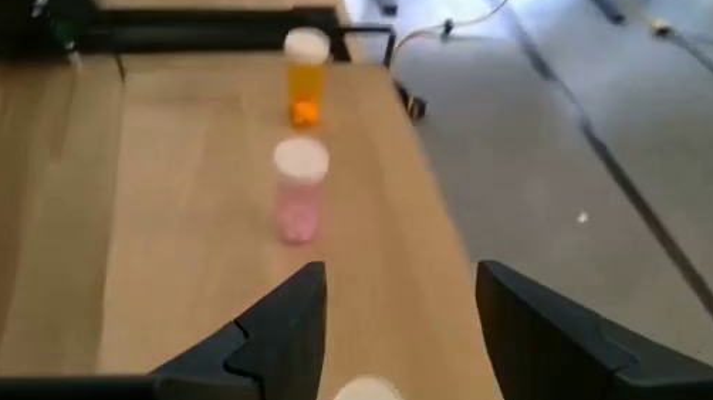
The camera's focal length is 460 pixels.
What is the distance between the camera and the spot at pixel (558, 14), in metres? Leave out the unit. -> 2.57
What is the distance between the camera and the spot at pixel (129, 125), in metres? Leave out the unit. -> 0.30
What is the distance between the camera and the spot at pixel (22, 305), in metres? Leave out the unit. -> 0.36
